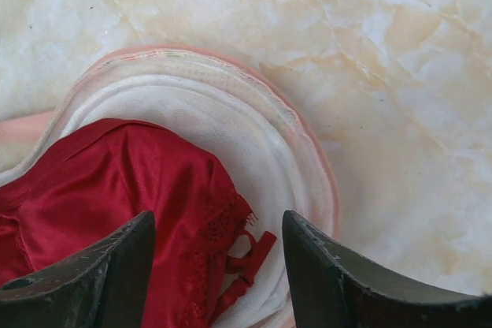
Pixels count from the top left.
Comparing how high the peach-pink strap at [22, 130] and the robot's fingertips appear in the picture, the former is higher.
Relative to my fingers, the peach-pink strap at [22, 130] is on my left.
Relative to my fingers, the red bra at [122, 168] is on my left.
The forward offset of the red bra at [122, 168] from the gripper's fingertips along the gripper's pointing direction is 3 centimetres.
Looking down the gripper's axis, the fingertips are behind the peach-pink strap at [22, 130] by 9 centimetres.
